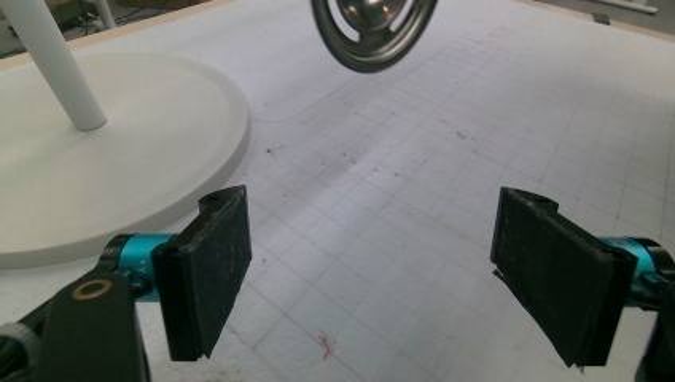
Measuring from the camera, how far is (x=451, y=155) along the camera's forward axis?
0.250 metres

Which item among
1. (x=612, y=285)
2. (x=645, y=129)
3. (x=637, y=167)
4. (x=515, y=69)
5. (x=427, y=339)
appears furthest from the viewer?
(x=515, y=69)

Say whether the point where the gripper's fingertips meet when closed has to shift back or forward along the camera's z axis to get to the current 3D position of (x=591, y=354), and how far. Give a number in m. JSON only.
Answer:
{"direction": "back", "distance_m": 0.045}

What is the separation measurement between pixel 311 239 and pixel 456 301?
81 millimetres

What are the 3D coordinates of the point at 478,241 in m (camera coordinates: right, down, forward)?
(0.080, 0.029, 0.197)

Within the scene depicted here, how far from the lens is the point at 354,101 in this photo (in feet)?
0.959

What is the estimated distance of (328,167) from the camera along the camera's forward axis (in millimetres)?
232

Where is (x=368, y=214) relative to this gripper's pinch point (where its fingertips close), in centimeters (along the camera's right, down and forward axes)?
(0.9, 0.6, 9.2)

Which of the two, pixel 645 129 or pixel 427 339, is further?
pixel 645 129

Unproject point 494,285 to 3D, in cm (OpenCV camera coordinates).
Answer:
(8.1, 4.9, 17.8)

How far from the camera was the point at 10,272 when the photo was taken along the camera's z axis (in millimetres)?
166

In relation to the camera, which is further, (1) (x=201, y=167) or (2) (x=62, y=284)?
(1) (x=201, y=167)

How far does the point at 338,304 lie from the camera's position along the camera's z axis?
0.165 metres

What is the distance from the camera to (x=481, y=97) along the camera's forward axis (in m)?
0.308

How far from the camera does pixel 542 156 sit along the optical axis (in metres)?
0.255

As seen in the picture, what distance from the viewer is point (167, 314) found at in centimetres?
6.8

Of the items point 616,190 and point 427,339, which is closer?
point 427,339

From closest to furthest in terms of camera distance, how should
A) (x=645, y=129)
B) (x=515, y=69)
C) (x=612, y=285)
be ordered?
1. (x=612, y=285)
2. (x=645, y=129)
3. (x=515, y=69)

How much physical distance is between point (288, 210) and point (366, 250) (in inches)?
2.04

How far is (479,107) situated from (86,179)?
0.962 feet

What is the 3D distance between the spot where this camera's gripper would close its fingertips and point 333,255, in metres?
0.077

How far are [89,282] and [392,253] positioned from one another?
0.146 m

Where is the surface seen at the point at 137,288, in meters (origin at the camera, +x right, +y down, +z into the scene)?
(-0.042, 0.021, 0.073)

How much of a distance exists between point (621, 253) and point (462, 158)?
0.622ft

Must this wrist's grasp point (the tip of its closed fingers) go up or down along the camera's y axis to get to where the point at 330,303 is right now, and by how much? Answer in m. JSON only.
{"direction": "down", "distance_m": 0.047}

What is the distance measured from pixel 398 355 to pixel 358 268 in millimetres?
46

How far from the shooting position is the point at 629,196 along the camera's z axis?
232mm
